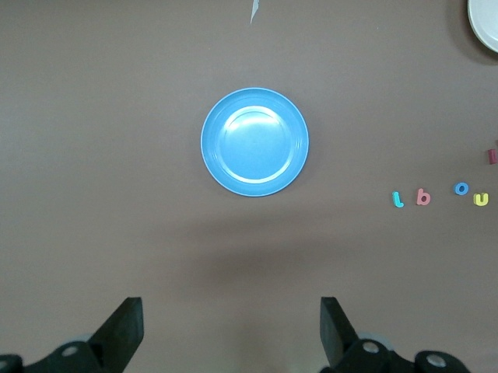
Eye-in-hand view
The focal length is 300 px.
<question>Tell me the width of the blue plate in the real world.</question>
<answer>0.196 m</answer>
